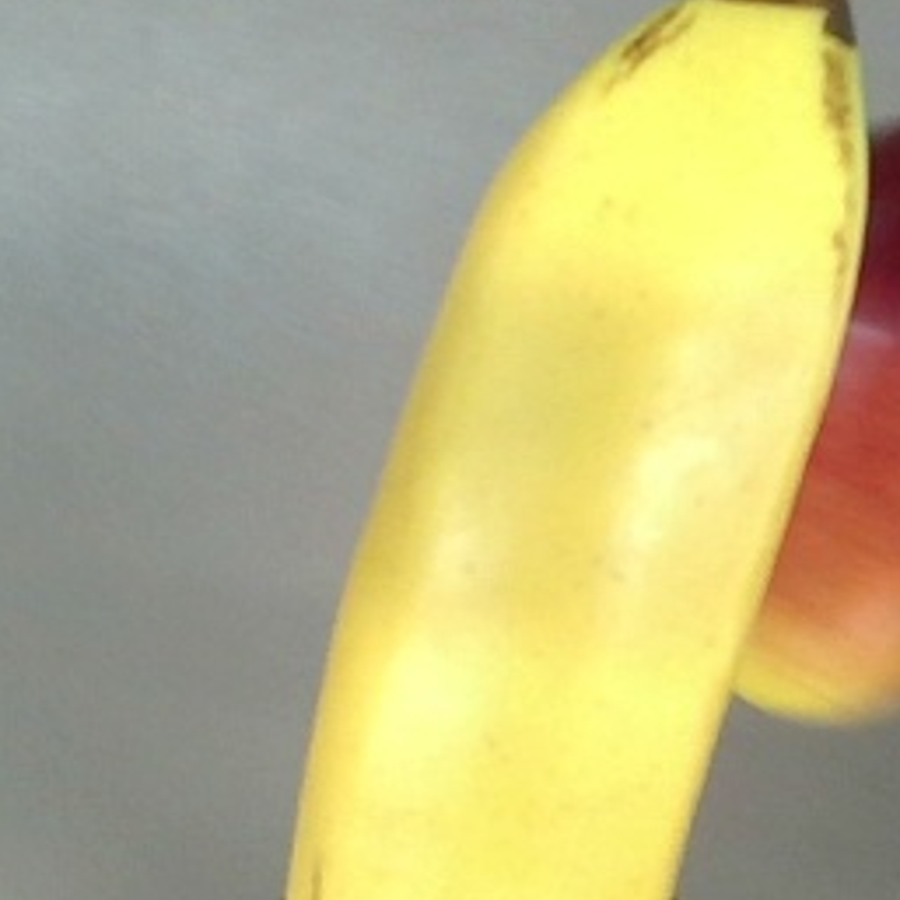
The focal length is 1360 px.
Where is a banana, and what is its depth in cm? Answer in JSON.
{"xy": [632, 355], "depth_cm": 11.0}
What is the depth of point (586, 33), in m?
0.29
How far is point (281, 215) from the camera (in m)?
0.30
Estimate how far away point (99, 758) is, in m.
0.33
